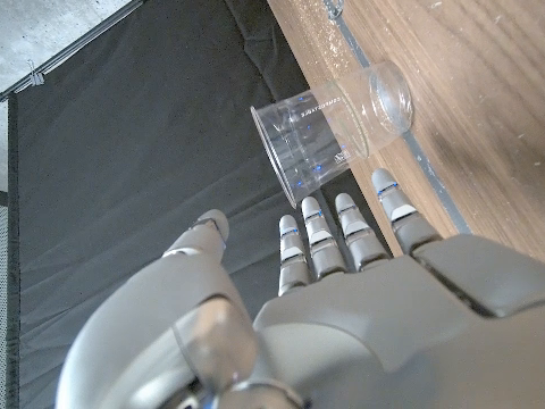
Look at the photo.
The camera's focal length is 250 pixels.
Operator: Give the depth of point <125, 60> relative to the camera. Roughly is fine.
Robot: 0.82 m
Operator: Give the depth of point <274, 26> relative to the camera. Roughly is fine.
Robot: 0.69 m
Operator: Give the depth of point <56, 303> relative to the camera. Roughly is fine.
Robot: 0.61 m
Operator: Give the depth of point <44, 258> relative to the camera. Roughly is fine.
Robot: 0.67 m
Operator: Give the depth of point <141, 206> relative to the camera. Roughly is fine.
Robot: 0.63 m
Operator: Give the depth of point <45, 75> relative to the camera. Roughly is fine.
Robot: 0.92 m
